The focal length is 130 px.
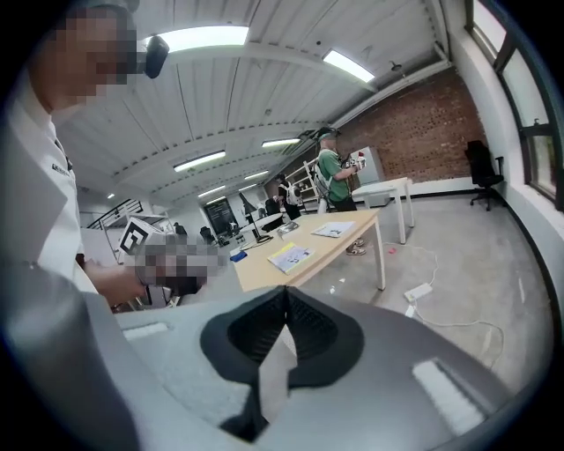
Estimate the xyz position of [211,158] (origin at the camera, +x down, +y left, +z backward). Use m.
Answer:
(-1.402, 1.614, -2.564)

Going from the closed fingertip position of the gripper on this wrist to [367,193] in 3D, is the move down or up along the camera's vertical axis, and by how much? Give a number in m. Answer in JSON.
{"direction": "up", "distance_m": 0.424}

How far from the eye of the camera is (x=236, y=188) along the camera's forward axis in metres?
5.586

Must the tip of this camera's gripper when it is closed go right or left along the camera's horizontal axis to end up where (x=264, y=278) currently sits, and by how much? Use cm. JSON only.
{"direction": "left", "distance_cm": 9.0}

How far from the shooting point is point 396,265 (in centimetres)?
113.1

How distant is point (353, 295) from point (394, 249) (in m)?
0.837

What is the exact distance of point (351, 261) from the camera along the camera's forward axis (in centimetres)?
155.3

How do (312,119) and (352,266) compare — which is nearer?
(352,266)

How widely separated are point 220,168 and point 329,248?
4787 mm

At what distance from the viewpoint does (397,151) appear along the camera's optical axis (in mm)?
2424

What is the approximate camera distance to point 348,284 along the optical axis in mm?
1213

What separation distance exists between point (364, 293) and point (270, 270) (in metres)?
0.965

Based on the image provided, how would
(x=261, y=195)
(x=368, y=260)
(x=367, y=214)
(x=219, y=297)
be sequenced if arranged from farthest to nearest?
(x=261, y=195)
(x=219, y=297)
(x=368, y=260)
(x=367, y=214)

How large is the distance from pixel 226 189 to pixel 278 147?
279.9cm

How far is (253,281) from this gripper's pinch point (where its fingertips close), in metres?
0.575

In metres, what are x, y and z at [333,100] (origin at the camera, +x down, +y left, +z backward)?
(-2.920, -1.159, -2.465)

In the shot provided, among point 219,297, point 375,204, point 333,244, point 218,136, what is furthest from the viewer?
point 375,204

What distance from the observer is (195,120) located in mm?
1653

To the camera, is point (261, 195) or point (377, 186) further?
point (261, 195)

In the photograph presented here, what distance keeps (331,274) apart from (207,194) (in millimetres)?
5472

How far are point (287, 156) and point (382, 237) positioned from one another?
4977 mm

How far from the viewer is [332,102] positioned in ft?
8.337

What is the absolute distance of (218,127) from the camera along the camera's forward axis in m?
2.149

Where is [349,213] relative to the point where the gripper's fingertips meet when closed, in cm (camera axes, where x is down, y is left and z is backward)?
(-12.0, -52.9, -92.3)

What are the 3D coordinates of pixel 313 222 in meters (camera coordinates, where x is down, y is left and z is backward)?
(0.005, -0.253, -1.198)

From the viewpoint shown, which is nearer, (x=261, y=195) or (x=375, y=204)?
(x=375, y=204)

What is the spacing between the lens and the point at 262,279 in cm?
59.6
